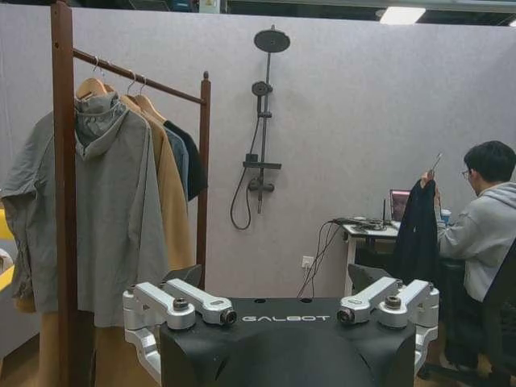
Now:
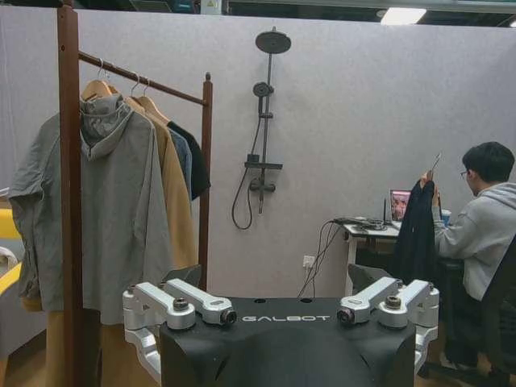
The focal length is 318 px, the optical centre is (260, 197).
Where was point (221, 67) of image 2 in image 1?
[219, 66]
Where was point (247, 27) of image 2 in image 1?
[246, 25]
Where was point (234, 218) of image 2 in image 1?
[232, 219]
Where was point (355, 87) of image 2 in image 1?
[354, 86]
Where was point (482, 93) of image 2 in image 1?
[482, 93]
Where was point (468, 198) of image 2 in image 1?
[469, 198]
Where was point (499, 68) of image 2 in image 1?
[499, 67]
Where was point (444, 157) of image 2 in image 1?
[444, 157]
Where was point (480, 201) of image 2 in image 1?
[481, 201]
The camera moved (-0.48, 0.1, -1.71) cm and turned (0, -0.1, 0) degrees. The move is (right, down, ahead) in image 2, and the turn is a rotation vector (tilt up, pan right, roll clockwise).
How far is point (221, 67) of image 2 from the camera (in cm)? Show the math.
Same point in image 1: (219, 66)
Lens distortion: small
Without the rotation = (219, 66) rotated by (0, 0.1, 0) degrees = (220, 66)
Parallax in x = 220 - 221 = -1 px, too small to triangulate
Depth ≈ 232.9 cm
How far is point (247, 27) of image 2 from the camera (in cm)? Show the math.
Same point in image 1: (246, 25)
Lens distortion: small
Without the rotation = (246, 25) rotated by (0, 0.1, 0) degrees = (247, 25)
Parallax in y = 25 - 27 = -2 px, too small to triangulate
Depth ≈ 229.3 cm
